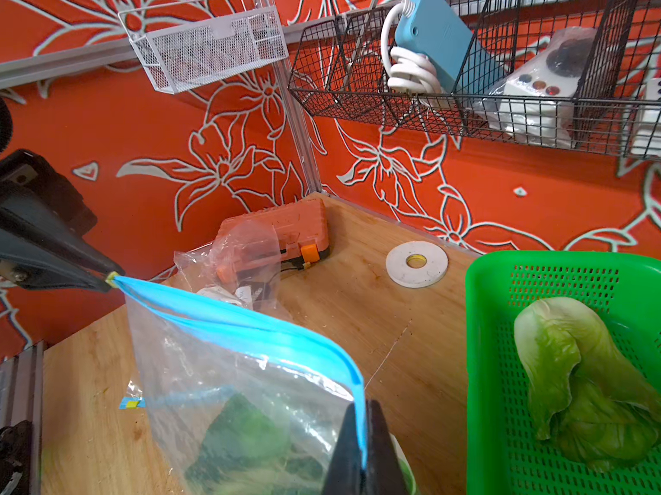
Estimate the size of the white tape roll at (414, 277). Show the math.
Physical size ≈ 12.1 cm
Opposite edges: (386, 264), (447, 264)
Size in pixels = 447 - 386 = 61 px
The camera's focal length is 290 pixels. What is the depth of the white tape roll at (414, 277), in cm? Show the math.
Distance from the camera = focal length · physical size / size in pixels = 290 · 12.1 / 61 = 57.5 cm
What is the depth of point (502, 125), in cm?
30.0
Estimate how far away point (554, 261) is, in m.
0.41
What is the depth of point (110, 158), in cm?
59.5
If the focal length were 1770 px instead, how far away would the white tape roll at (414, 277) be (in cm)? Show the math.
Distance from the camera = focal length · physical size / size in pixels = 1770 · 12.1 / 61 = 351.1 cm
